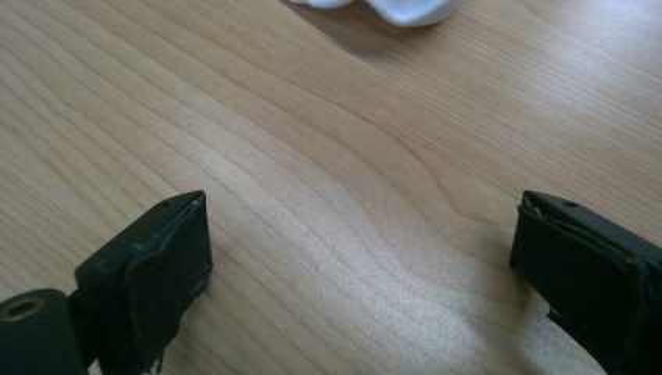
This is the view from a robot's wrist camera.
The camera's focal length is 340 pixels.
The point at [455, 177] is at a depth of 4.5 inches.
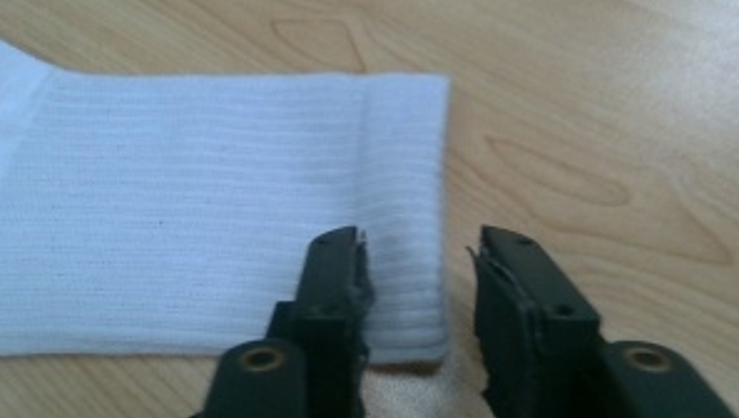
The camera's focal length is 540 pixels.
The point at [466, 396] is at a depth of 4.2 inches.
